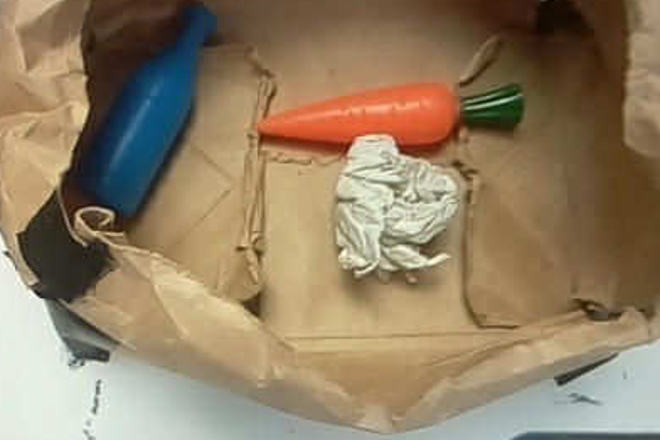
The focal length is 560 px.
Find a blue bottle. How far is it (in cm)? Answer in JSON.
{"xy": [140, 128], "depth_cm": 26.0}
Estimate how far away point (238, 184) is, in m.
0.280
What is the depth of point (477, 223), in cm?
26.8
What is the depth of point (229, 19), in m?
0.286
